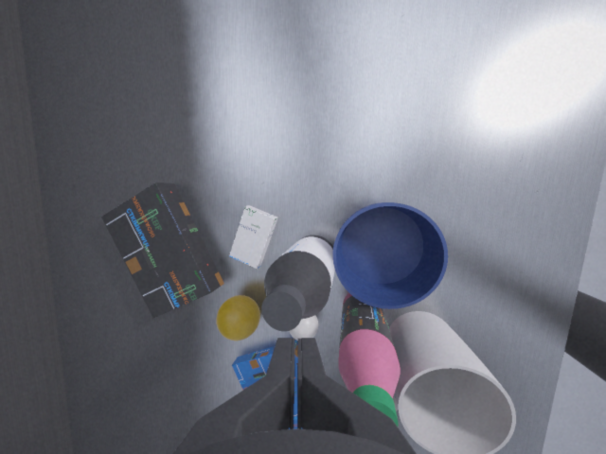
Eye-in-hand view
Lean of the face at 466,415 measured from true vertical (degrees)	2
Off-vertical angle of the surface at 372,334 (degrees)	0
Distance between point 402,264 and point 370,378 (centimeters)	15.0
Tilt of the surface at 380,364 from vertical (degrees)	21
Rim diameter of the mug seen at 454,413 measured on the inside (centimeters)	8.4
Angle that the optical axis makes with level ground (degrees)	76
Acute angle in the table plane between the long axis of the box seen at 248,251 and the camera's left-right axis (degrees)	69
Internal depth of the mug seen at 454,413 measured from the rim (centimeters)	9.7
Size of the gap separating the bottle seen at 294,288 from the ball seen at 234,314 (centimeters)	6.7
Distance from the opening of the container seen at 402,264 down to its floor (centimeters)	5.1
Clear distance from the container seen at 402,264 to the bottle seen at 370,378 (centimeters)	0.5
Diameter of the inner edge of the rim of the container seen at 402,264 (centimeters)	10.4
